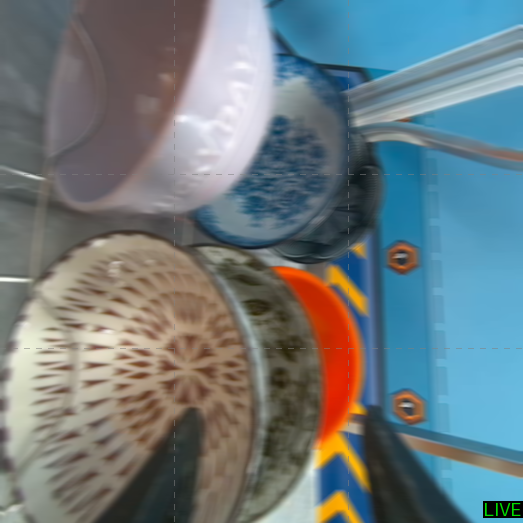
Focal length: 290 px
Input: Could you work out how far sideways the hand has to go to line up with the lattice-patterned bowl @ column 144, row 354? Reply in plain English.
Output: Roughly 7 centimetres to the left for the lattice-patterned bowl @ column 144, row 354.
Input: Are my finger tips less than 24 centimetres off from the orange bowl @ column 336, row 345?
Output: Yes.
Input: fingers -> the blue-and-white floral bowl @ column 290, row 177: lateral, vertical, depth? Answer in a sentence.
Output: That's 0 centimetres to the right, 4 centimetres up and 17 centimetres forward.
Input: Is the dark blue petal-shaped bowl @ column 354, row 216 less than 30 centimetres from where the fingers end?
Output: Yes.
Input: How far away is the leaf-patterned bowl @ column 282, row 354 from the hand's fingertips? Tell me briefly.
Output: 7 centimetres, roughly.
